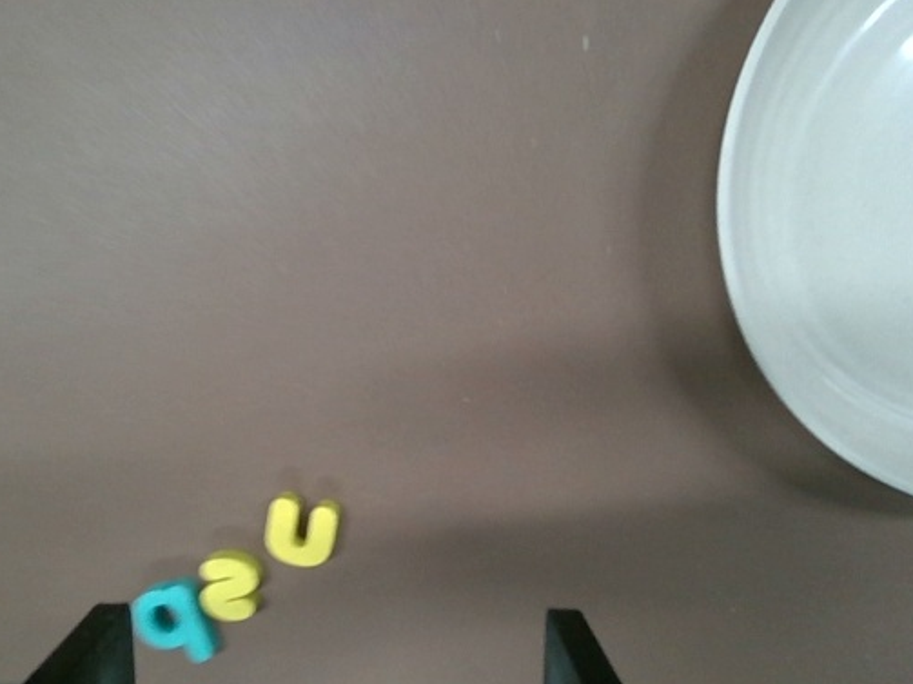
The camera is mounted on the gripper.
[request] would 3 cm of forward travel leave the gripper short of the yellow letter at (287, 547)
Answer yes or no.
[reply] yes
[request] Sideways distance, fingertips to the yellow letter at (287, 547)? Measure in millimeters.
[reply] 25 mm to the left
